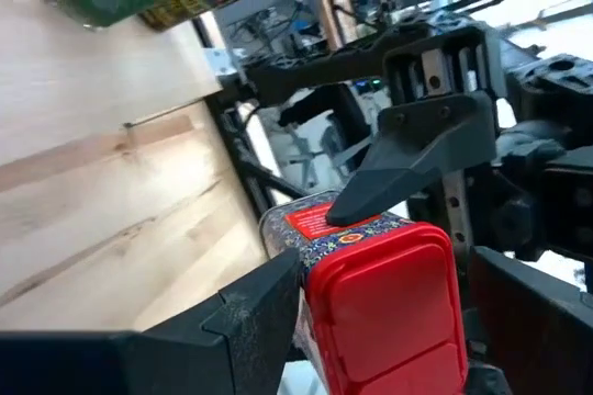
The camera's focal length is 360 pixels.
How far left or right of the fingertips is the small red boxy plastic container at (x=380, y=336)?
Roughly 0.1 cm left for the small red boxy plastic container at (x=380, y=336).
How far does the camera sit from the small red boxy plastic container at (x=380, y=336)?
Maybe 10.5 cm.
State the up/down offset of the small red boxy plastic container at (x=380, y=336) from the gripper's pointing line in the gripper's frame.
Target offset 1.8 cm down.
